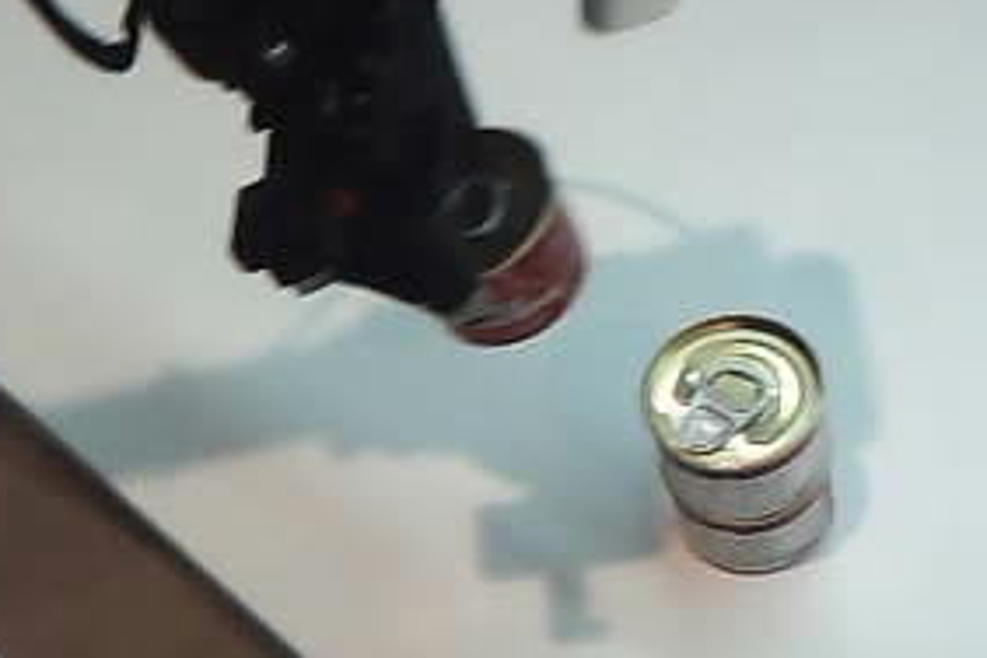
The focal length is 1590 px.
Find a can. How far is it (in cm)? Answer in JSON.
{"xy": [736, 386], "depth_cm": 47.7}
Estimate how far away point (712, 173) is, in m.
0.61
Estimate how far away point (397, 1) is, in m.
0.38
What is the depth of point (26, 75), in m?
0.76
